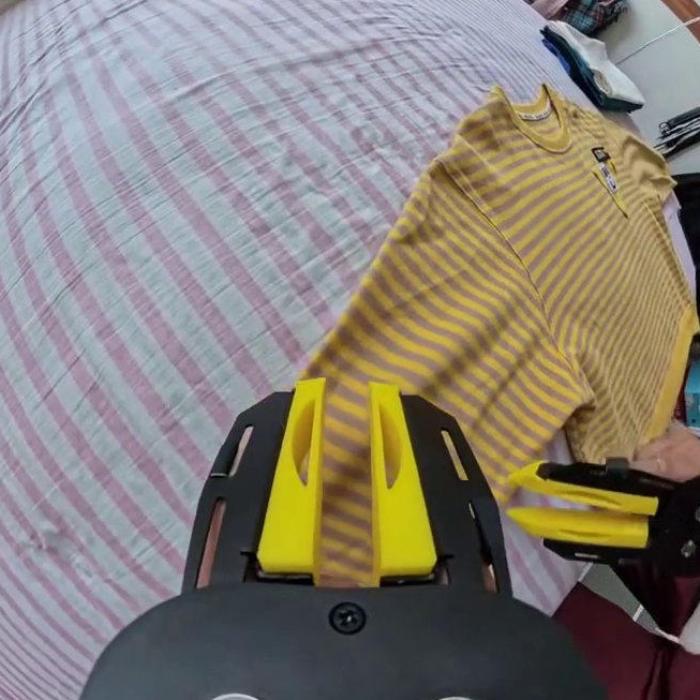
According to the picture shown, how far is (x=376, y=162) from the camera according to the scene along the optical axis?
0.634 feet

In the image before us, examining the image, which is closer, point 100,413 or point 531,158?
point 100,413

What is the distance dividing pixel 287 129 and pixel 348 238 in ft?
0.308

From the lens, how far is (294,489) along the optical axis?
73mm

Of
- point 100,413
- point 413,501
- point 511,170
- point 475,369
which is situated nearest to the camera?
point 413,501

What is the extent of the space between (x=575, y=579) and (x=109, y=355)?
1.526 ft

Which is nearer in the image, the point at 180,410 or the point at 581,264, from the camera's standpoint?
the point at 180,410

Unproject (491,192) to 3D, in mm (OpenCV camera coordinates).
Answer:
(112, -126, 209)

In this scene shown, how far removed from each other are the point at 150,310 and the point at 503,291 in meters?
0.224

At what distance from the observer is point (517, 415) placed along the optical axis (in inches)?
7.63

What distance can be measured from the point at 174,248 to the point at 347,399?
128 mm

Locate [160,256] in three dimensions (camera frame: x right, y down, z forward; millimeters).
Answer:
(-103, -54, 143)

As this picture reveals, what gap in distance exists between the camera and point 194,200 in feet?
0.501

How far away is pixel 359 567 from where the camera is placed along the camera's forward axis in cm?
15.1

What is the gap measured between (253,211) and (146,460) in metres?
0.151

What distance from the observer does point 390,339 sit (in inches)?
6.80

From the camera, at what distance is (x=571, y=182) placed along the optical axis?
0.836 feet

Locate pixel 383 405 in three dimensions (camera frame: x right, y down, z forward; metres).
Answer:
(0.012, 0.020, 0.105)

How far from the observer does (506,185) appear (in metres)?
0.217

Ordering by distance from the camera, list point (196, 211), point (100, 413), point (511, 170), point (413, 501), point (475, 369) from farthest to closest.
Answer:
point (511, 170)
point (475, 369)
point (196, 211)
point (100, 413)
point (413, 501)

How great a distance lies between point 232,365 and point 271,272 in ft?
0.181

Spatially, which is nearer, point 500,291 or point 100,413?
point 100,413

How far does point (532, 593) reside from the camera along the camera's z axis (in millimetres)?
196
